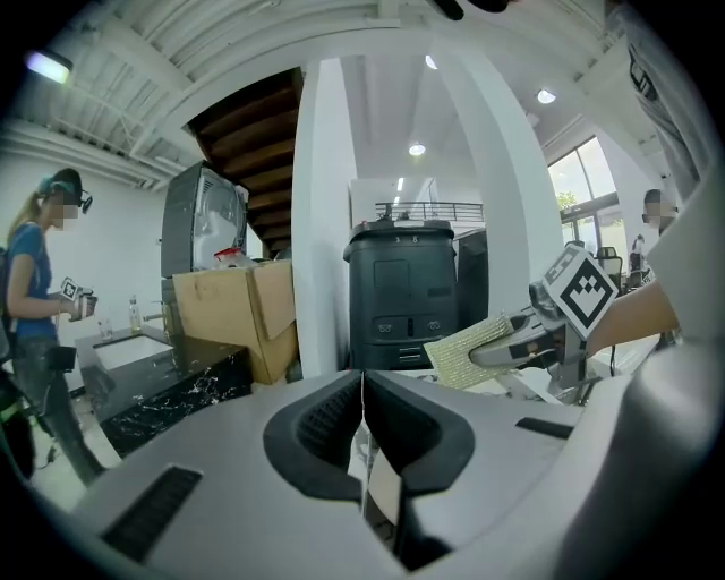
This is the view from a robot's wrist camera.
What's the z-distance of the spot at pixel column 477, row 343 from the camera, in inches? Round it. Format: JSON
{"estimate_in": 8}
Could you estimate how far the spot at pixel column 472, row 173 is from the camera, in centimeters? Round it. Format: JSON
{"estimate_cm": 451}
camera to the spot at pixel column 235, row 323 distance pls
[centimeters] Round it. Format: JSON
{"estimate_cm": 54}
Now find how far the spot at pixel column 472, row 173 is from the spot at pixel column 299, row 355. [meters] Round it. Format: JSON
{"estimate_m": 6.77}
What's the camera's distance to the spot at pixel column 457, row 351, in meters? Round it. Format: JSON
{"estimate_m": 0.22}
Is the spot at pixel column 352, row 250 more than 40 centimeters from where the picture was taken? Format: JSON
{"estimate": true}
